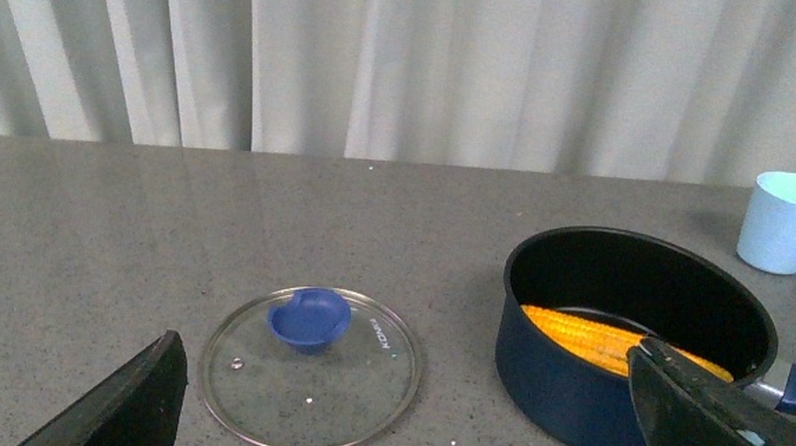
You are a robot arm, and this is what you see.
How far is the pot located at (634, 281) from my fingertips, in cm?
About 41.1cm.
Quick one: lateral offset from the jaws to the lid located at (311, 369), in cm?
Left by 3.9cm.
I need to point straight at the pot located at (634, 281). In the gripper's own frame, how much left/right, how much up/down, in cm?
Right by 22.2cm and down by 18.5cm.
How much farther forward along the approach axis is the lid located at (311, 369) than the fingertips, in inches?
About 9.4in.
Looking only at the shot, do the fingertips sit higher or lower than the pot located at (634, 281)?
Lower.
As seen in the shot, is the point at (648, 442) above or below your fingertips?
Below.
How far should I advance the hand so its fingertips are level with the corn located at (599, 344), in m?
About 0.230m.
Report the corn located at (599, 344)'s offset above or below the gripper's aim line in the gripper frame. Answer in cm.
Down by 19.7cm.
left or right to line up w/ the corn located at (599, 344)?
Right.
